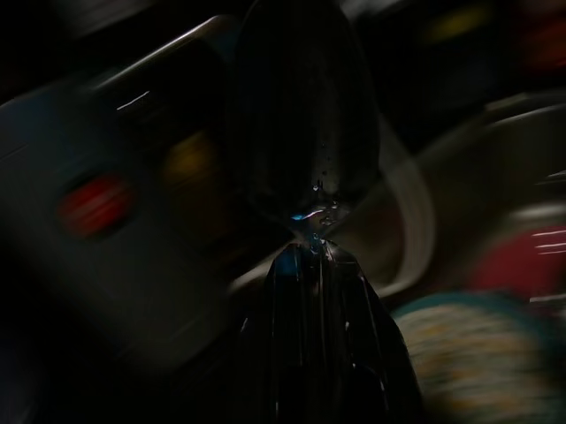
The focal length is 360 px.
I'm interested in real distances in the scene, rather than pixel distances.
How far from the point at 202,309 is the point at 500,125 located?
1.740 ft

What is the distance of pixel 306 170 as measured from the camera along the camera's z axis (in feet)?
0.36

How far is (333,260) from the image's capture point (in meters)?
0.09

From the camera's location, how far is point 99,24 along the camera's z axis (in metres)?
0.42

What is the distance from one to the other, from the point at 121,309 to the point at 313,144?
0.842 feet

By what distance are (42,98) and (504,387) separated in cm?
50.3

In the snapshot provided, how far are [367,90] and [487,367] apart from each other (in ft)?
1.39

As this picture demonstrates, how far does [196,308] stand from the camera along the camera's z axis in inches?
12.55

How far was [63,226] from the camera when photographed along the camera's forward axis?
258mm

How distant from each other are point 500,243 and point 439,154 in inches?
6.89

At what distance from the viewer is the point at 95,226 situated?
0.863ft

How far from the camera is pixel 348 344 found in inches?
2.68

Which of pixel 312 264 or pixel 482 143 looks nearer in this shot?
pixel 312 264

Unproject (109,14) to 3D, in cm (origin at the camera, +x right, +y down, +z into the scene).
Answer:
(-20.7, -24.1, 42.7)

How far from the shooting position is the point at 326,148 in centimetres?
10.8

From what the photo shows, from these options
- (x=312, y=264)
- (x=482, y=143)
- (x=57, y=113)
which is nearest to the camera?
(x=312, y=264)

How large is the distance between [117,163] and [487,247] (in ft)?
1.80

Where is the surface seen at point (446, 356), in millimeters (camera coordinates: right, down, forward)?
(207, 179, 439)

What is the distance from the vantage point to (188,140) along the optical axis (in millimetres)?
440

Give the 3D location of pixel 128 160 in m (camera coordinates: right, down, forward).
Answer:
(-0.119, -0.042, 0.279)

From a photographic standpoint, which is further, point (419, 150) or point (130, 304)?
point (419, 150)

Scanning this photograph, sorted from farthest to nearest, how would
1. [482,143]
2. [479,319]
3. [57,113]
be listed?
1. [482,143]
2. [479,319]
3. [57,113]
